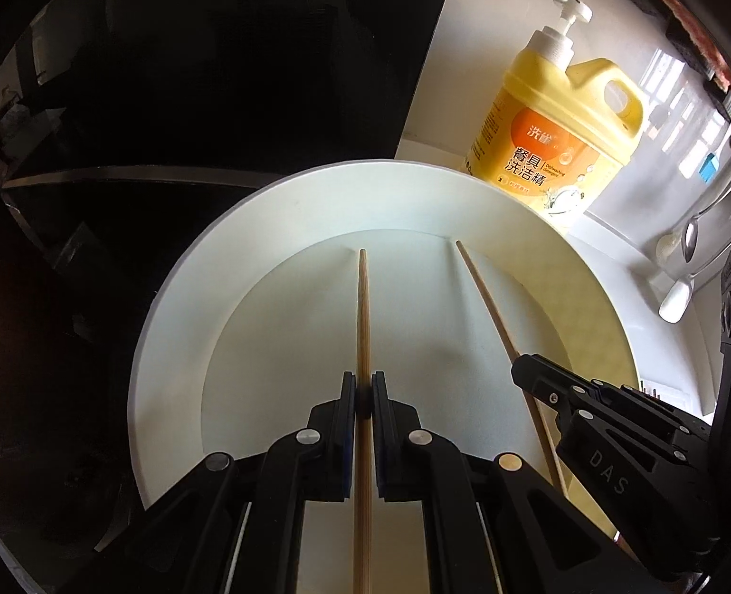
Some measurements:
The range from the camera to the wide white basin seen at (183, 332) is 11.5 cm.
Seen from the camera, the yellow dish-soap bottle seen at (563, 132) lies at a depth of 15.6 cm.
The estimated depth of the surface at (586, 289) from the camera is 17.1 cm.
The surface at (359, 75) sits 16.2 cm from the camera.
